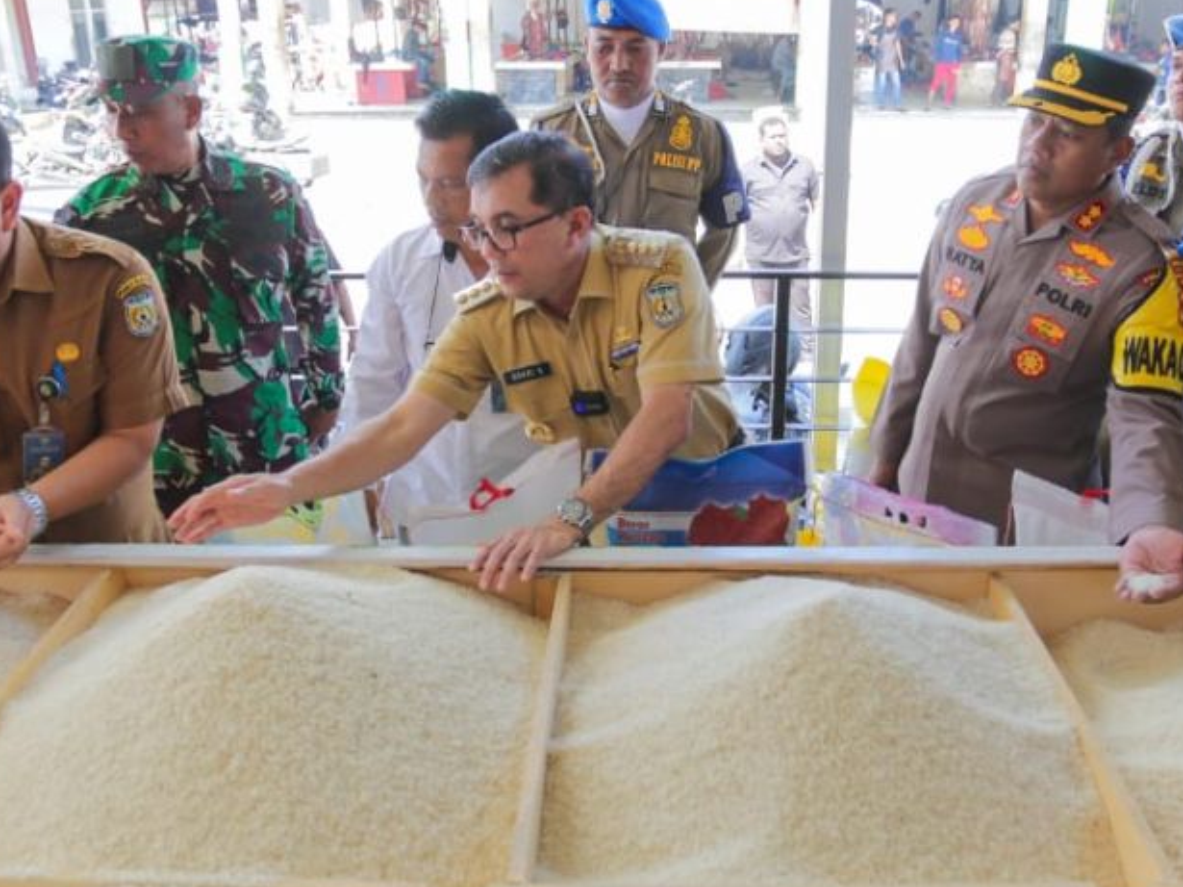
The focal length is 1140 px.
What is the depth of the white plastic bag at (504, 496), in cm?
180.6
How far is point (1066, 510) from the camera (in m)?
1.722
